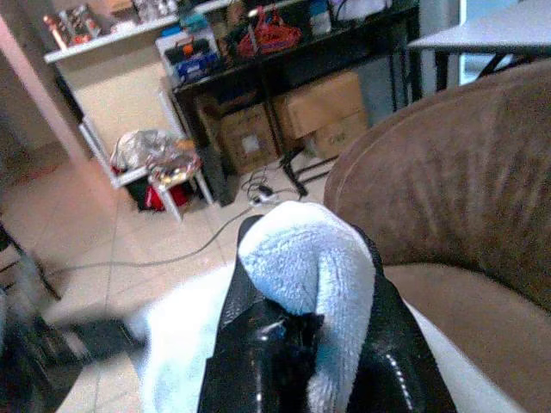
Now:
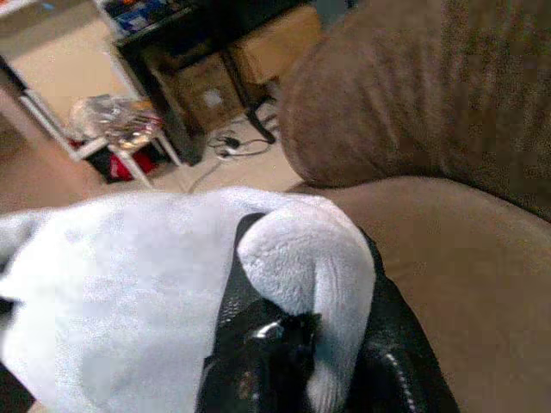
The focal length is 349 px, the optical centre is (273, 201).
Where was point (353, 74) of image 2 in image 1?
[402, 168]
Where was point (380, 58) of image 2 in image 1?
[429, 157]
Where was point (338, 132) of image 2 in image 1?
[382, 216]
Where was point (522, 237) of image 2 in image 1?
out of view
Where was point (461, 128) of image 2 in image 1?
[500, 233]
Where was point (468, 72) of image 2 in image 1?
[512, 186]
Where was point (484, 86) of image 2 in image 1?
[526, 201]
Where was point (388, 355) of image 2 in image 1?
on the gripper
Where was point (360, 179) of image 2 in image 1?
[397, 260]
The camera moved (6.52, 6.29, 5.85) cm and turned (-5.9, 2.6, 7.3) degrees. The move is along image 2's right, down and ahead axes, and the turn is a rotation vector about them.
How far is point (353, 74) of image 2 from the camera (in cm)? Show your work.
In image 1: (402, 168)
Lens distortion: small
With the camera's turn undone = (402, 168) rotated by (5.9, -2.6, -7.3) degrees = (379, 117)
Parallax in y = 117 - 74 = 43 px
Pixels from centre = 117 - 201 = -84 px
Depth = (focal length × move down - pixels from centre × move ahead) / parallax = (349 × 6.29 - (-84) × 5.85) / 43 = (2195.21 - (-491.4)) / 43 = 2686.61 / 43 = 62.5 cm
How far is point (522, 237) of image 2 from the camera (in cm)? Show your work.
In image 1: out of view, so can't triangulate
Depth ≈ 49.8 cm
